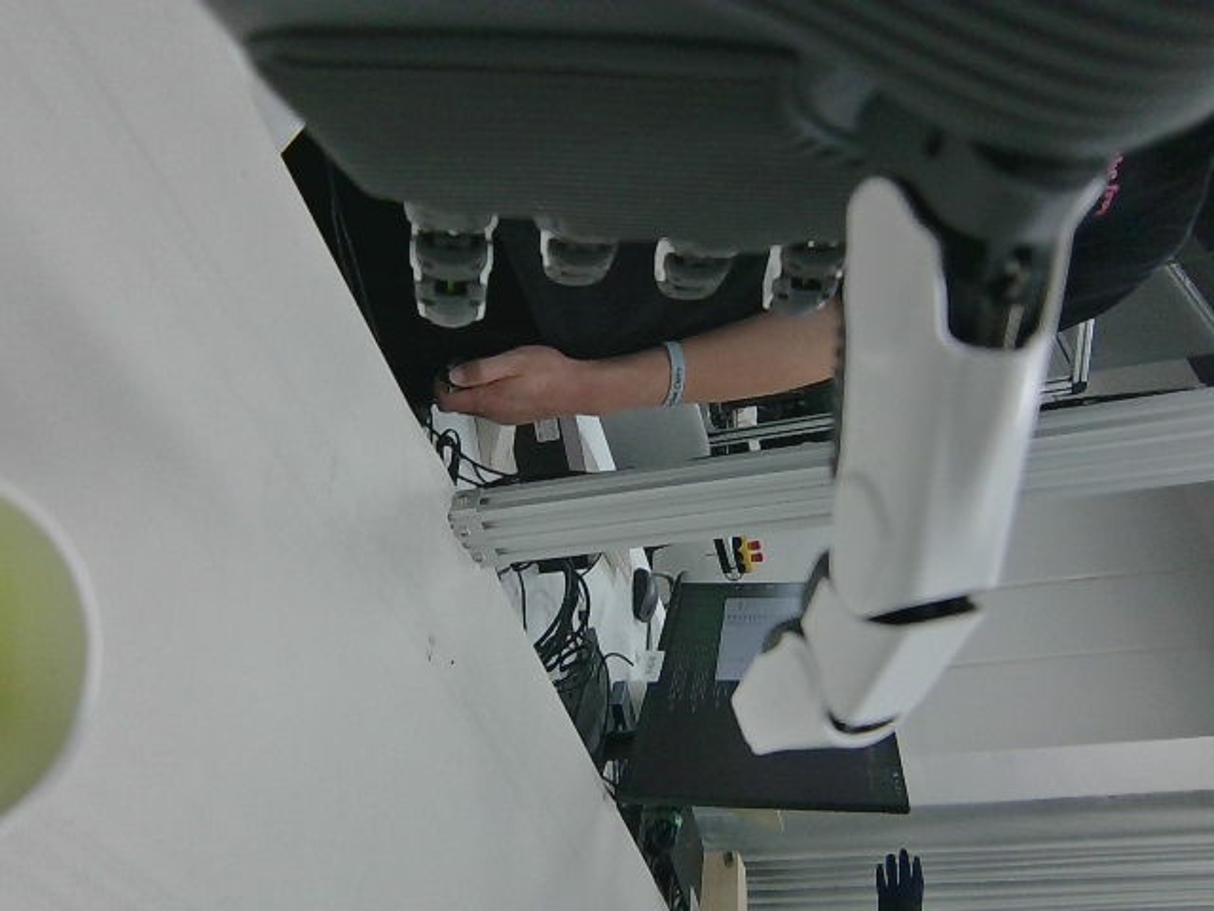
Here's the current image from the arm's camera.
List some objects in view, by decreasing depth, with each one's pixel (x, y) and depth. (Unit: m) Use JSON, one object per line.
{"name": "black monitor", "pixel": [689, 746], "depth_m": 1.058}
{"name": "light blue wristband", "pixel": [678, 371], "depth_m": 0.833}
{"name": "aluminum profile beam", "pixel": [1167, 439], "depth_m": 0.599}
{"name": "yellow-green round object", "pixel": [44, 604], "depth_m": 0.252}

